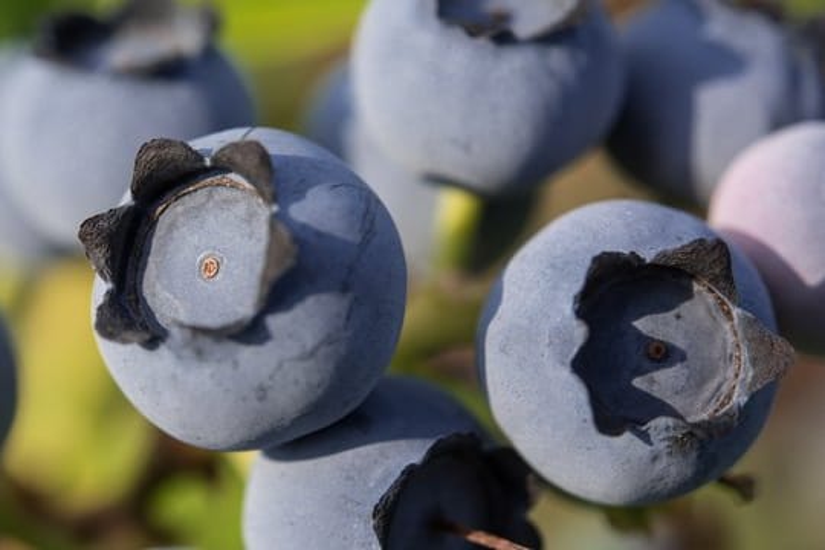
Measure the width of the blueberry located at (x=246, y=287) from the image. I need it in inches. Close to 0.6 inches.
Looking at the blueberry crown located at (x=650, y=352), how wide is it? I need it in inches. About 0.4 inches across.
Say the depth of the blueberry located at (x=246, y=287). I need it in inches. 3.9 inches from the camera.
